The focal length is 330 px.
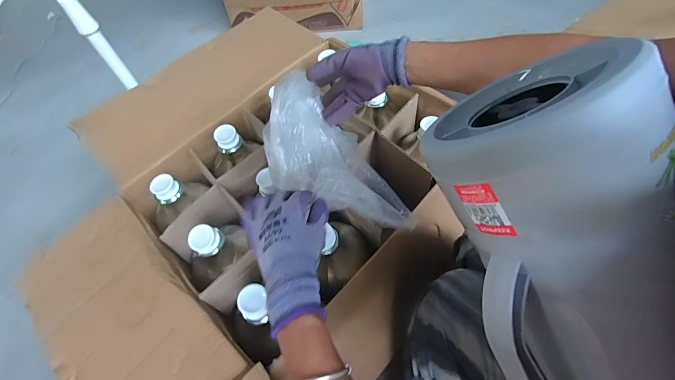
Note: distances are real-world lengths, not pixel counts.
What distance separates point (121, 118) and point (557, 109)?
82.6 centimetres

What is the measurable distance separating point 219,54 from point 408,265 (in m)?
0.647

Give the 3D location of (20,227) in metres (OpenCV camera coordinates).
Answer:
(-1.047, 0.122, 1.085)

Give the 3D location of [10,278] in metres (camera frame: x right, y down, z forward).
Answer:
(-0.970, 0.263, 0.975)

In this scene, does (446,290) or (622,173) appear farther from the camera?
(446,290)

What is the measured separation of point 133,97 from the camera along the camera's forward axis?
0.744 metres

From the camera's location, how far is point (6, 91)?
1348 mm

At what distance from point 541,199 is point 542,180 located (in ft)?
0.044

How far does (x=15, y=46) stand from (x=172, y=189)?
4.806 feet

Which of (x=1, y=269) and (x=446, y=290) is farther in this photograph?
(x=1, y=269)

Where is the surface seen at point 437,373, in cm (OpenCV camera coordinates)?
(13.1, 24.0, 42.9)

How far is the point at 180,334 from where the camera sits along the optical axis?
473mm

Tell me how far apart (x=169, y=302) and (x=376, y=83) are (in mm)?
441

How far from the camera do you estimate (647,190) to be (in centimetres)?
19.0

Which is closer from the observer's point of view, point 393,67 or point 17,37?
point 393,67

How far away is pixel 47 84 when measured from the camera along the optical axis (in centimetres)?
140.0

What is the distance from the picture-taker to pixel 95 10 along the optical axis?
1.817m

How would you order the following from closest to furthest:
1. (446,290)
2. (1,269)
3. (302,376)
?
(302,376) → (446,290) → (1,269)

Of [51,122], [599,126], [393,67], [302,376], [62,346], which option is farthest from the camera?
[51,122]

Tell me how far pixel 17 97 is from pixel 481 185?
185.2 cm

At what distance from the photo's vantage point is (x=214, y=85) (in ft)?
2.631

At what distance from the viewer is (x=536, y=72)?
0.891 feet

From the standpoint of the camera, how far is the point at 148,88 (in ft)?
2.493
